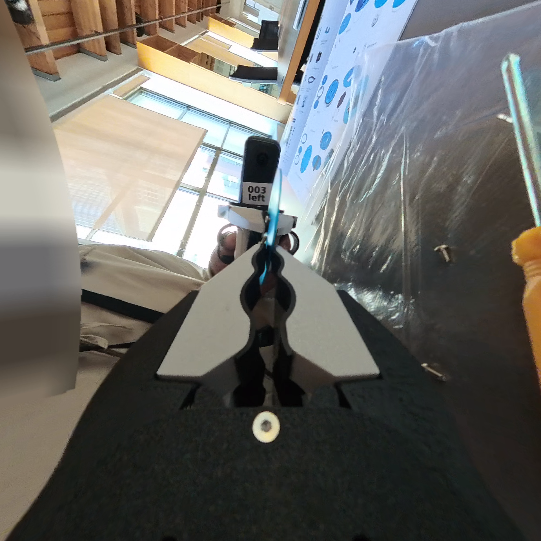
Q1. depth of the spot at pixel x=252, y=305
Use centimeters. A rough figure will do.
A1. Looks like 11 cm.

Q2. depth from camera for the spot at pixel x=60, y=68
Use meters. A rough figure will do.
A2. It's 2.85 m away.

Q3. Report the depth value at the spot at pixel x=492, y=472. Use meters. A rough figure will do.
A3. Maybe 0.07 m.

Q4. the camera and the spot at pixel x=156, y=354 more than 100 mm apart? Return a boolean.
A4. false

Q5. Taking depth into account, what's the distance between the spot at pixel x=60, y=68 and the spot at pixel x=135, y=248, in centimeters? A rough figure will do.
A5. I get 424 cm.

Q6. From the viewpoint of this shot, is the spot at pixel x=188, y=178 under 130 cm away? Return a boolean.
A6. false

